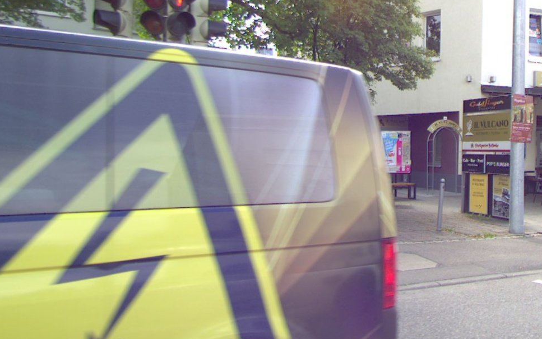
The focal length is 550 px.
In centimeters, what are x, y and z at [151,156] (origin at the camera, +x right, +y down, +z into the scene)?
(-44, -5, 222)

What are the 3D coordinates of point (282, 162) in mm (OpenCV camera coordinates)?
(54, -30, 2404)

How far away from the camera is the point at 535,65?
56.0 ft

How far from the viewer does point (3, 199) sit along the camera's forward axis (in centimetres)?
203

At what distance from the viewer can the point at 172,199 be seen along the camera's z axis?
86.2 inches

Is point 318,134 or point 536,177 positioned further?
point 536,177

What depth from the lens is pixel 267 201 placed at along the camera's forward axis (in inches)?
92.3

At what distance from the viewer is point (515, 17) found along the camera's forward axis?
932 cm

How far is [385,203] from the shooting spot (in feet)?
8.33

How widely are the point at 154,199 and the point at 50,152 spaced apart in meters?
0.38

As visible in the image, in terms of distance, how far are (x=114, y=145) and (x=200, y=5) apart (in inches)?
173

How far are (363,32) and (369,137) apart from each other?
1125 centimetres

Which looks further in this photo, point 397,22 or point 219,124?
point 397,22

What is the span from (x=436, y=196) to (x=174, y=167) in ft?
4.14

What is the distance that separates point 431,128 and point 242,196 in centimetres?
109

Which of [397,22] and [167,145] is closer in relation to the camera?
[167,145]

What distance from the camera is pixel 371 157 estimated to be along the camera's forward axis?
2.56 meters

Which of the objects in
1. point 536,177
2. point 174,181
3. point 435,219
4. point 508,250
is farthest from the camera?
point 536,177

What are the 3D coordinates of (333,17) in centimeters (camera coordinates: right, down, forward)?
(135, -316, 1173)

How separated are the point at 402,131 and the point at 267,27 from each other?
10.9 metres

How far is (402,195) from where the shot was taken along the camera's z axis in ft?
8.54

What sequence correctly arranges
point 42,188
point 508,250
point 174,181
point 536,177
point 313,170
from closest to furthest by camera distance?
1. point 42,188
2. point 174,181
3. point 313,170
4. point 508,250
5. point 536,177

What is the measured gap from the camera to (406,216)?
256 cm
